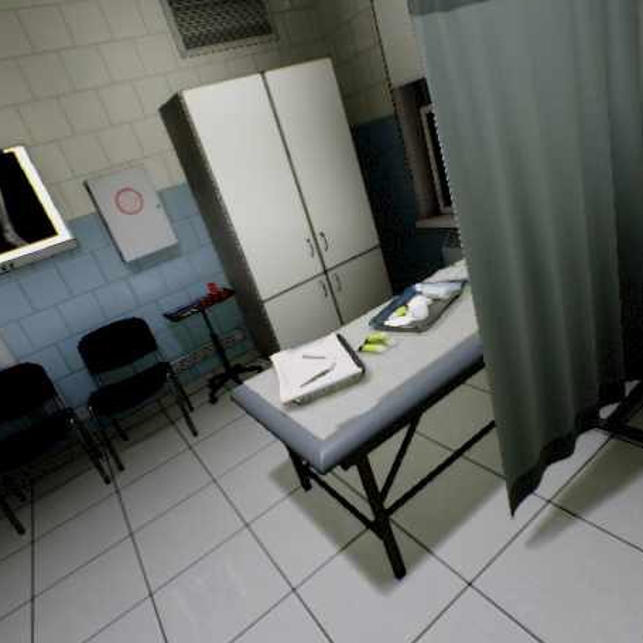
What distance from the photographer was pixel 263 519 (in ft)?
7.46

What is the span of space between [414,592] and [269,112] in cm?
303

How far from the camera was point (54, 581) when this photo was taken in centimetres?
234

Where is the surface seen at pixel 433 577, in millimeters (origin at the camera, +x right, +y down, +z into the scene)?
(431, 983, 1708)

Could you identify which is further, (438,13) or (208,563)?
(208,563)

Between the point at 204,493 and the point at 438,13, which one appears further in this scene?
the point at 204,493

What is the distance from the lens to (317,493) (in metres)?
2.32

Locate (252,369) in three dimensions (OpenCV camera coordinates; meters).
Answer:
(-0.56, 0.40, 3.73)

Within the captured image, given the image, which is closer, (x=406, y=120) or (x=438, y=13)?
(x=438, y=13)

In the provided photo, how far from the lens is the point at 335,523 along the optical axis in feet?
6.89

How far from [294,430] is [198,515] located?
1.22 m

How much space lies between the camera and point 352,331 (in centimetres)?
219

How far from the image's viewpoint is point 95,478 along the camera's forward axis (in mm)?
3131

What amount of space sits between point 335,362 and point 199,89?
7.09ft

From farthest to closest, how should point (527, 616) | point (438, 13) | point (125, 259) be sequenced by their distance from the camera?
point (125, 259) > point (527, 616) > point (438, 13)

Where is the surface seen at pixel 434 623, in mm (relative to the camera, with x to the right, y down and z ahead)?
(397, 1057, 1552)

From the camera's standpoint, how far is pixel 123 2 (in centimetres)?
319

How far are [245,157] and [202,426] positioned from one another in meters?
1.94

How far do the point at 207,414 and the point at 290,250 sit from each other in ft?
4.60

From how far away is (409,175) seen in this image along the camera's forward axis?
3.74m

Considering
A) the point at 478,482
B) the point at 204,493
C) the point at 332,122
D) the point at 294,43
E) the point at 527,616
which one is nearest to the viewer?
the point at 527,616

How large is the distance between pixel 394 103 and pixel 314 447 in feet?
9.82

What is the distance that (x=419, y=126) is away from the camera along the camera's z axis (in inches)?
142
